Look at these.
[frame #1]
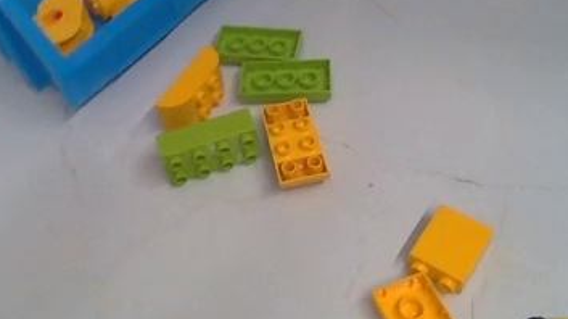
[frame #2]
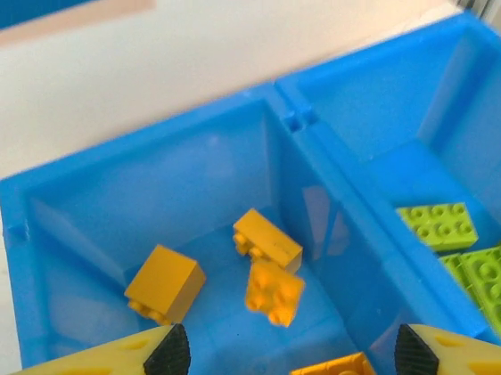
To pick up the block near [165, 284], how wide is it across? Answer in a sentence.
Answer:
The breadth of the block near [165, 284] is about 4.2 cm.
